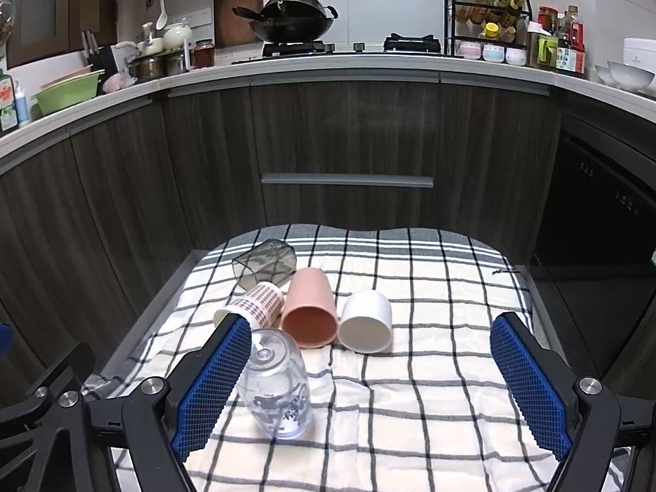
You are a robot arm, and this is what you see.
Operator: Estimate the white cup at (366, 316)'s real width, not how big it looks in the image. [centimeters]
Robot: That'd be about 6.3 centimeters.
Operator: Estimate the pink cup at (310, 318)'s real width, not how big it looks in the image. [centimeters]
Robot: That'd be about 6.5 centimeters.
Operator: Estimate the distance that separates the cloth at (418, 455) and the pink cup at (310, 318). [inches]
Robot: The distance is about 8.9 inches.
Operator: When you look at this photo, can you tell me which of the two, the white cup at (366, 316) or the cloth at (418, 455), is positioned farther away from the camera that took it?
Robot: The white cup is further.
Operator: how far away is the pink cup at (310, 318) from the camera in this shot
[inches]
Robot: Close to 17.0 inches.
